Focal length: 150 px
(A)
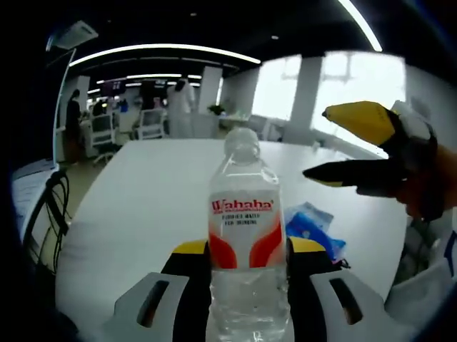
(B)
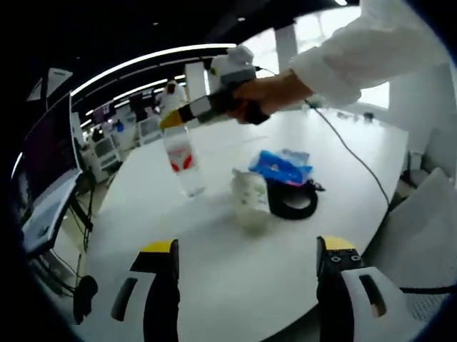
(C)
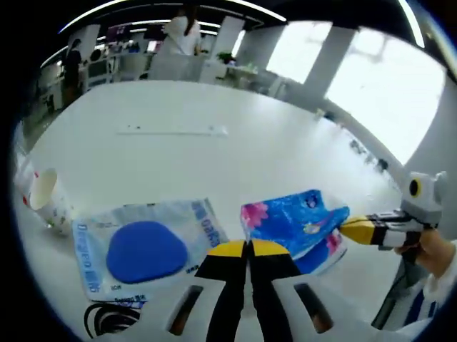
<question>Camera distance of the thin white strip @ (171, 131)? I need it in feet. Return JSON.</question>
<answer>{"value_ft": 1.1}</answer>
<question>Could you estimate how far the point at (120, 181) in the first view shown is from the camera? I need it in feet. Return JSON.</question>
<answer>{"value_ft": 1.2}</answer>
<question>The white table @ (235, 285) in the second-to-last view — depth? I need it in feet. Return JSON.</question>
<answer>{"value_ft": 0.5}</answer>
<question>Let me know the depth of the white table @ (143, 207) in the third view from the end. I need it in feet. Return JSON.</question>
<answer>{"value_ft": 1.0}</answer>
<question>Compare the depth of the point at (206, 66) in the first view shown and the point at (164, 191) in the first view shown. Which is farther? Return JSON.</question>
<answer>{"value": "point at (206, 66) in the first view shown"}</answer>
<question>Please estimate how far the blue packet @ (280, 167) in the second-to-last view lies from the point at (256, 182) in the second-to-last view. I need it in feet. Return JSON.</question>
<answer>{"value_ft": 0.4}</answer>
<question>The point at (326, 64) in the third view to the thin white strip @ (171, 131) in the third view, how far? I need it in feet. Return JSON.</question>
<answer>{"value_ft": 9.8}</answer>
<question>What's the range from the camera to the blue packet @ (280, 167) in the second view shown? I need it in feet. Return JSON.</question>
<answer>{"value_ft": 1.1}</answer>
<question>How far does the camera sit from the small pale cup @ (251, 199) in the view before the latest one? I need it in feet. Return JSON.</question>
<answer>{"value_ft": 0.8}</answer>
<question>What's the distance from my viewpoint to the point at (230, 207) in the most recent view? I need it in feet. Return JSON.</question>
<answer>{"value_ft": 0.8}</answer>
